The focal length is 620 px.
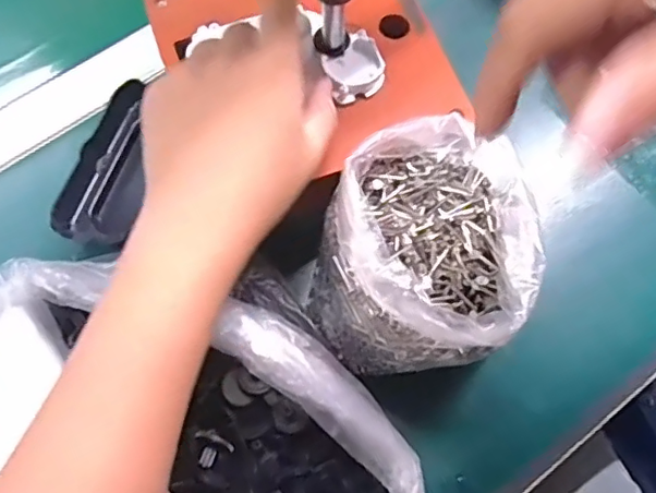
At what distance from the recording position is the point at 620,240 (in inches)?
15.43

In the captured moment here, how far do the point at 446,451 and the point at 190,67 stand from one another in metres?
0.243

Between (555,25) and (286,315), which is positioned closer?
(555,25)

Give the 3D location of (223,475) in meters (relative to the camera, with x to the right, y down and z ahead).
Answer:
(-0.051, 0.113, 0.307)

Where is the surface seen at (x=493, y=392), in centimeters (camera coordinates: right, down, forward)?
(9.6, 8.5, 36.2)

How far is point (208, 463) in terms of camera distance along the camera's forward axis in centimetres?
30.7

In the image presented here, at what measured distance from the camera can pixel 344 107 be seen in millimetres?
338

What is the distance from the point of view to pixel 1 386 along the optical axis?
28.7 centimetres

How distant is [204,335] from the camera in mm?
245

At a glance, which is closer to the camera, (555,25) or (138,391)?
(555,25)

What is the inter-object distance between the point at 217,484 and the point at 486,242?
0.576 feet

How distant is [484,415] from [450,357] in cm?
9.4

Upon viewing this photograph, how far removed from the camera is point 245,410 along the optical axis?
327 millimetres

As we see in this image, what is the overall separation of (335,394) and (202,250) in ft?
0.331

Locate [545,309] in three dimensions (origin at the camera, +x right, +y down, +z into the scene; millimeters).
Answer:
(134, 39, 385)

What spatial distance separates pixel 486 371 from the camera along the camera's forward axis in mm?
366

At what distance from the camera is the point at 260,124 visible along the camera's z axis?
26.0 centimetres

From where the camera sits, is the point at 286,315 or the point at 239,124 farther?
the point at 286,315

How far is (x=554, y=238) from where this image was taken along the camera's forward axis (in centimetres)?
39.9

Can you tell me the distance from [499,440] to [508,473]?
18 mm

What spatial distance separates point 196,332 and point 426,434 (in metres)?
0.169

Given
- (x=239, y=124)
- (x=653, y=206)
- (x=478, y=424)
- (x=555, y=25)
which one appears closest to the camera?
(x=555, y=25)

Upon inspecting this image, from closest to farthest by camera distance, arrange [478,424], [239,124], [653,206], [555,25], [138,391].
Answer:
[555,25], [138,391], [239,124], [478,424], [653,206]
